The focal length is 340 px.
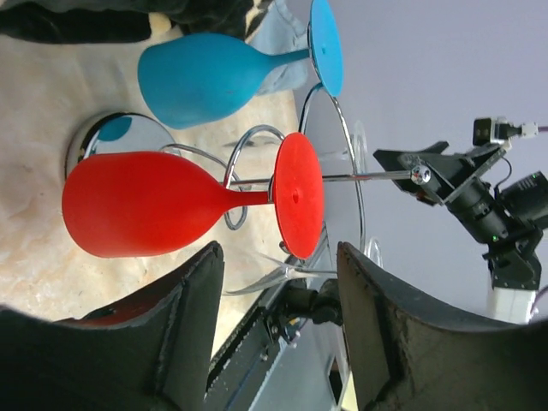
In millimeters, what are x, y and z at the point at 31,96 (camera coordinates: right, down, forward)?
(-215, -96, 288)

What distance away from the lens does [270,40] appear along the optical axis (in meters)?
0.621

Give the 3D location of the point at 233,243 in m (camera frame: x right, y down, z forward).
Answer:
(-0.075, 0.063, 0.561)

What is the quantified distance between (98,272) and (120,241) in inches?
5.57

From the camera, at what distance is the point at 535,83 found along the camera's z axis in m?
0.657

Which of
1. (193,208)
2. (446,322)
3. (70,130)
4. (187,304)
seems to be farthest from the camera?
(70,130)

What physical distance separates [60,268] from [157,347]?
29.9 cm

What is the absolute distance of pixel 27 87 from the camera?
0.937ft

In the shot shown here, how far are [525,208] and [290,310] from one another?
45.0 cm

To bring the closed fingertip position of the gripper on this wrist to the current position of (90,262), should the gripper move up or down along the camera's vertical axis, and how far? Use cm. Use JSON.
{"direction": "down", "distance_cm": 3.8}

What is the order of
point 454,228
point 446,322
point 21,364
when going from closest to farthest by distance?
1. point 21,364
2. point 446,322
3. point 454,228

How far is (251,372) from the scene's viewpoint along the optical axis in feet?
1.936

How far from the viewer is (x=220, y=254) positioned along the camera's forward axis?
136 mm

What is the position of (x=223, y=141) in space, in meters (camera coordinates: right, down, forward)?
(-0.090, -0.104, 0.543)

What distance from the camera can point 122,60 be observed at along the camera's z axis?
371 millimetres

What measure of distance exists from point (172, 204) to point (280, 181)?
0.244 feet

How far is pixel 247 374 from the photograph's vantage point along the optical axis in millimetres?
583

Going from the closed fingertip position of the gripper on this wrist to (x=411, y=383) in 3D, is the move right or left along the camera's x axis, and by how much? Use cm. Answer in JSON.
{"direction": "right", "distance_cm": 2.5}

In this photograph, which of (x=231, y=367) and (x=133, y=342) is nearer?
(x=133, y=342)

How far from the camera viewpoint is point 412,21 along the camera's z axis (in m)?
0.705

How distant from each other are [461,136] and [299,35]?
0.422m

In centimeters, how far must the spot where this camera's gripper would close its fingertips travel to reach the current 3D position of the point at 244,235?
44.9

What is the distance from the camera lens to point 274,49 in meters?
0.633

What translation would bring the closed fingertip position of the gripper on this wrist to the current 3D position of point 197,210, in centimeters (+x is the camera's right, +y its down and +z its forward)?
(-5.3, -1.6, 6.8)

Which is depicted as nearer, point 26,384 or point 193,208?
point 26,384

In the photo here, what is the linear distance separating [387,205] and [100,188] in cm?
77.5

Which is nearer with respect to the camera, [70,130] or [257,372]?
[70,130]
